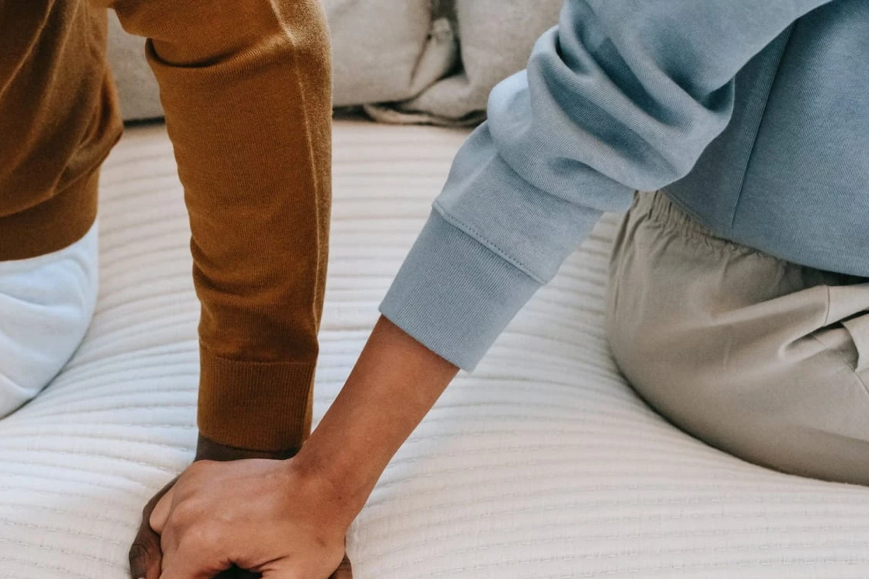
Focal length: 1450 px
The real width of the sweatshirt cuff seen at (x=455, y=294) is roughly 8.5 cm.
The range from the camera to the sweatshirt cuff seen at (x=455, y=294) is 101.6 cm.
